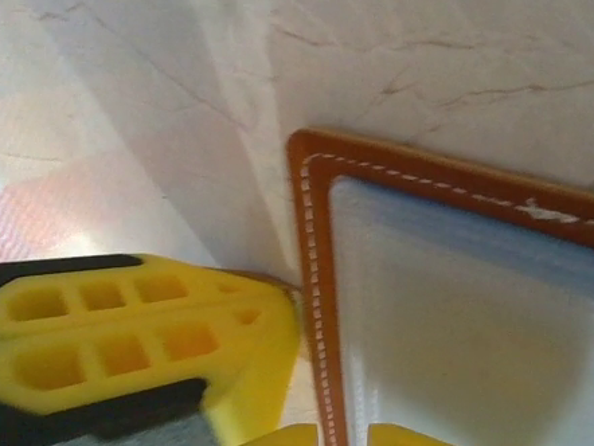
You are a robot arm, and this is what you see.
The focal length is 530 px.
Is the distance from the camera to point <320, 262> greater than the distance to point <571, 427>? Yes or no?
Yes.

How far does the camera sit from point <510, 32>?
Approx. 6.4 cm.

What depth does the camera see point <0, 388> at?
Approx. 8.4 cm.

